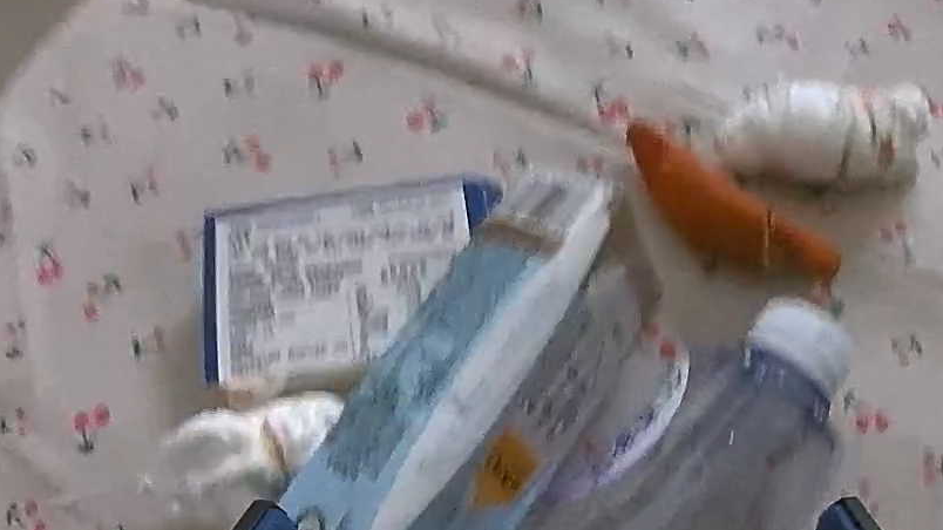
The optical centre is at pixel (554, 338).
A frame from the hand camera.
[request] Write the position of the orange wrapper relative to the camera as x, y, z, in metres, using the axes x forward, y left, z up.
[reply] [0.228, -0.053, 0.035]
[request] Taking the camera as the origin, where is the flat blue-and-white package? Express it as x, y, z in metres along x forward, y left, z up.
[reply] [0.207, 0.069, 0.015]
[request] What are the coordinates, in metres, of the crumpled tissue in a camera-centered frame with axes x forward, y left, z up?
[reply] [0.230, -0.093, 0.066]
